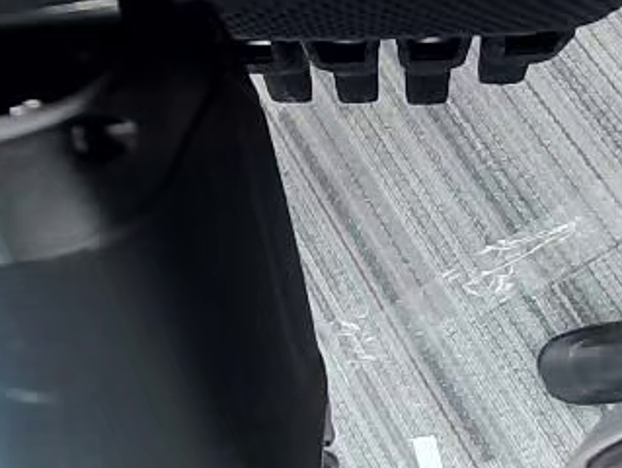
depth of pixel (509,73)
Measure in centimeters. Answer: About 11.5 centimeters.
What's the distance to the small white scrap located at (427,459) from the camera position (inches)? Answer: Close to 24.2 inches.
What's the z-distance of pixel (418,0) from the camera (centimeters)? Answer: The camera is 5.9 centimeters from pixel (418,0).
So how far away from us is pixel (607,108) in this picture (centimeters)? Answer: I'd estimate 57.1 centimeters.
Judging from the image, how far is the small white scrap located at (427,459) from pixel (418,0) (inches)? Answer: Best guess: 24.4 inches.
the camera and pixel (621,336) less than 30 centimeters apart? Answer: no
